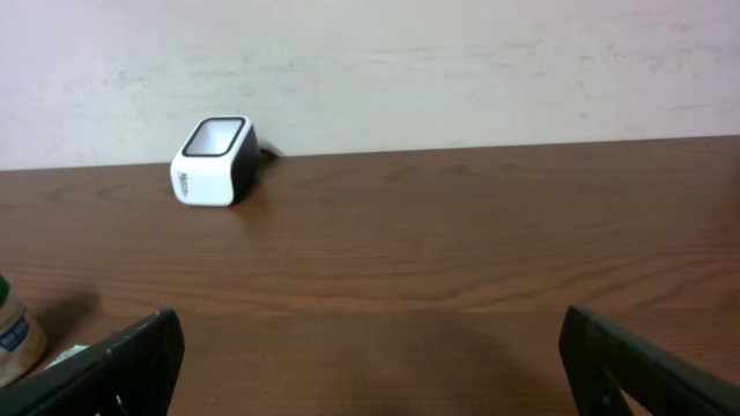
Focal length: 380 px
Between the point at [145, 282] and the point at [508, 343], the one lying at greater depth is the point at [145, 282].
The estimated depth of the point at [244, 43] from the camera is 53.5 centimeters.
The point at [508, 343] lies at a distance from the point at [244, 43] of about 50.7 centimeters.
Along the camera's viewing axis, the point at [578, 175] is 48.8 centimeters out.
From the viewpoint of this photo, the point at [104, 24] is 53.6 centimeters away.
